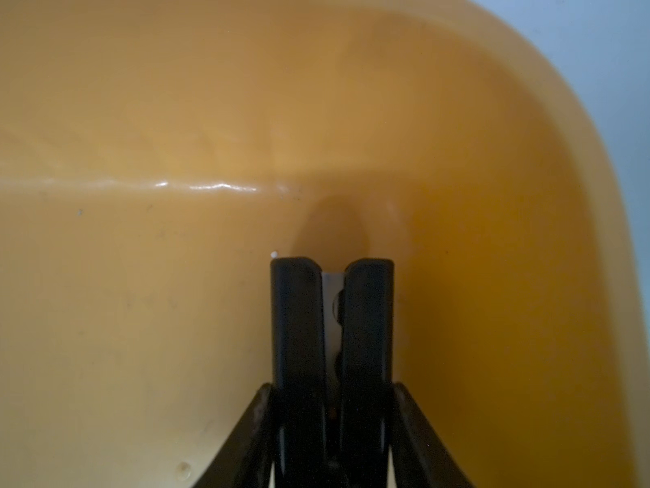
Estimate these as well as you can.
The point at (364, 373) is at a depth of 3 in.
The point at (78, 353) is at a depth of 4 in.
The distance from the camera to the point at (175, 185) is 4 in.
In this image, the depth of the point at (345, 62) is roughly 3 in.
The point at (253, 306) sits 4 in from the camera.
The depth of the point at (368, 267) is 3 in.
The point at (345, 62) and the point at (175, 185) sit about 3 in from each other.
